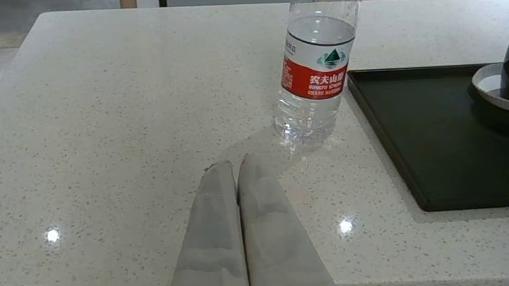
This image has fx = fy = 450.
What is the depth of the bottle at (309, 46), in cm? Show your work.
Real span ≈ 6.2 cm
Edges: (284, 42), (351, 53)
Apparent span = √((351 - 284)² + (53 - 42)²) = 68 px
Distance from the camera = focal length × real span / apparent span = 450 × 6.2 / 68 = 41.0 cm
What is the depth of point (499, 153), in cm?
45.5
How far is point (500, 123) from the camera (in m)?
0.491
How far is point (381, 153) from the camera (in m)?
0.470
